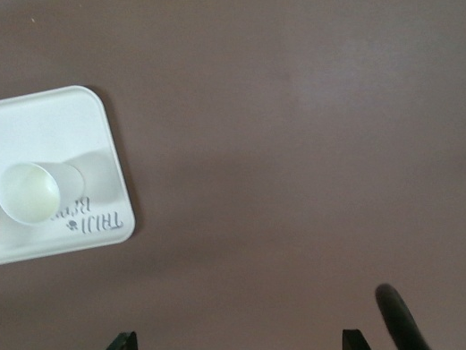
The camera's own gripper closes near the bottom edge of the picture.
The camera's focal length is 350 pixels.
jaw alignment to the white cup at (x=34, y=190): Left 27.1 centimeters, up 5.2 centimeters.
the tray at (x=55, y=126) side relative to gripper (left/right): Left.
